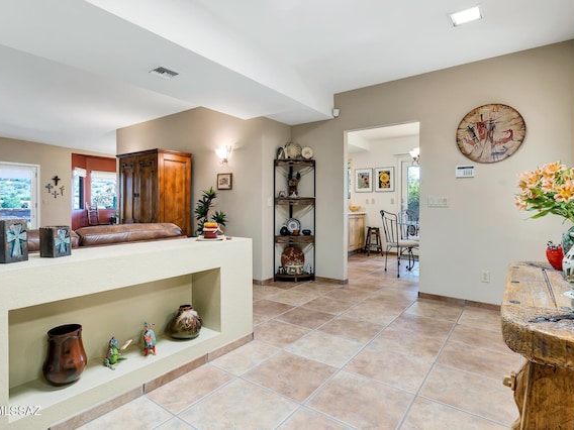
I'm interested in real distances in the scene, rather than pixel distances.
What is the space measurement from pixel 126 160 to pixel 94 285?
4358 mm

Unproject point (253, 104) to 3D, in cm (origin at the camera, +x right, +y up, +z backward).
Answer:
(-41, 131, -385)

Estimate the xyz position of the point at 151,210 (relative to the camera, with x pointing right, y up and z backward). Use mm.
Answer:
(-2137, 71, -5036)

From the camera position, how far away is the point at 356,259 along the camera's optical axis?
6713mm

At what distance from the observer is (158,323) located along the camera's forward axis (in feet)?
7.45

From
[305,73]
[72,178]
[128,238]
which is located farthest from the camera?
[72,178]

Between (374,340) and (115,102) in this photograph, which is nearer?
(374,340)

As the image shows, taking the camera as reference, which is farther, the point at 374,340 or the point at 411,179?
the point at 411,179

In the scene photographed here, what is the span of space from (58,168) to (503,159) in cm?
945

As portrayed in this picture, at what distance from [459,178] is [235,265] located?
8.94 feet

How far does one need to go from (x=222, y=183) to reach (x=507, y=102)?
145 inches

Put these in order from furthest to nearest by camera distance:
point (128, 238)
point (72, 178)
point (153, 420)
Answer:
point (72, 178) → point (128, 238) → point (153, 420)

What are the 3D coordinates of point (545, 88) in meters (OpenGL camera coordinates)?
(2.50, 1.23, -3.24)

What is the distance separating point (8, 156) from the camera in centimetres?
729

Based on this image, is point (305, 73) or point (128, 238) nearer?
point (128, 238)

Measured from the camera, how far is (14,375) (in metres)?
1.58

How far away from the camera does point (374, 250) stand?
25.4 feet

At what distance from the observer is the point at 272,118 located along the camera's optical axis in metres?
4.64

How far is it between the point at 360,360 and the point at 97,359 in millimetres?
1717

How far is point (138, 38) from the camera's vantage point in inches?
90.5

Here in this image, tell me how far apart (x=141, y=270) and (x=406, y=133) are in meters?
6.36

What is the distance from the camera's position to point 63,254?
167 centimetres

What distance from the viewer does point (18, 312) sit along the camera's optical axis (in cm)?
155
